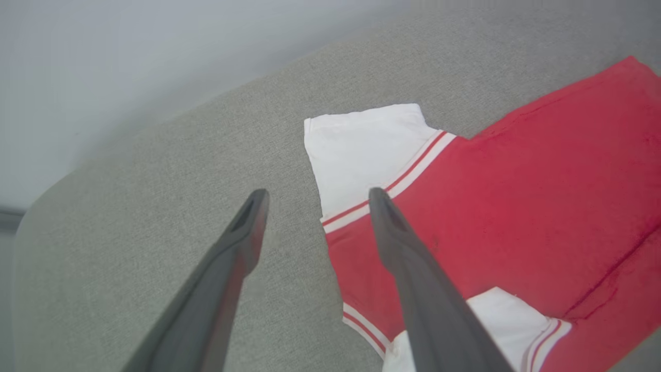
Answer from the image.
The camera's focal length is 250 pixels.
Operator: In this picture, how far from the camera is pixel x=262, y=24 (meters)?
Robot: It's about 0.450 m away.
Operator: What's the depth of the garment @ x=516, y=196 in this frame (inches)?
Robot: The depth is 10.0 in.
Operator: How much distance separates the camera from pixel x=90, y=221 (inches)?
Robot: Depth: 11.1 in.
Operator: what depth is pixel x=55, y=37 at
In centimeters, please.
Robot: About 34.3 cm.
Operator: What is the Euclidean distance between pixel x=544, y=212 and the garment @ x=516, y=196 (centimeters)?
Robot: Around 3.1 cm.
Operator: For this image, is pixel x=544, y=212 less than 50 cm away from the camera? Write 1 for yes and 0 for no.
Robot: 1
